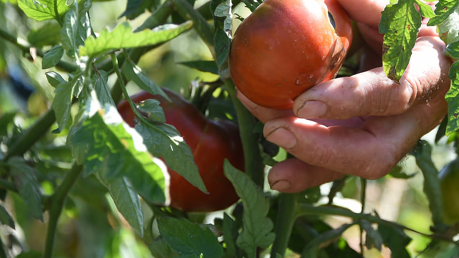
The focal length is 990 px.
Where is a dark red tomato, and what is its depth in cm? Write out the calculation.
Pixel: (202, 148)
Edge pixels: (164, 88), (228, 206)
Apparent size = √((228 − 164)² + (206 − 88)²) = 134 px
Physical size ≈ 8.1 cm
Depth = focal length × physical size ÷ apparent size = 990 × 8.1 ÷ 134 = 59.8 cm
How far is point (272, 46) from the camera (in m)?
0.485
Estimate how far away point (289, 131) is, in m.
0.494
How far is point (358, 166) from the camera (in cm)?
50.5
